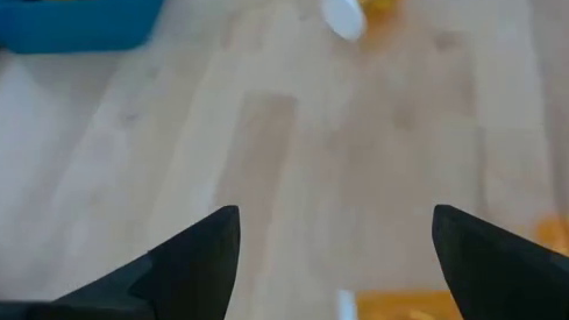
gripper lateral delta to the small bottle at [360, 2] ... Right 3.5 centimeters.
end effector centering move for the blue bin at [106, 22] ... Left 19.2 centimeters and up 5.5 centimeters.
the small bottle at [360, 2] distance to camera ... 30.7 centimeters.
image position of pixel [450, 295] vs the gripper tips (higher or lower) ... Lower.
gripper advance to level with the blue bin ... 26.7 centimeters.
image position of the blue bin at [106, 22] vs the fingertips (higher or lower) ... Higher.
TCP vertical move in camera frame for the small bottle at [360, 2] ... Up.
